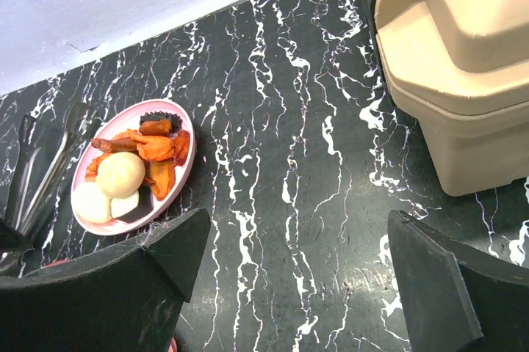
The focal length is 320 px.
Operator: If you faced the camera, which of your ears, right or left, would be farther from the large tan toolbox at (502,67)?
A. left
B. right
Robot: B.
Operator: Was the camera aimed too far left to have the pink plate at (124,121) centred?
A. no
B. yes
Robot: A.
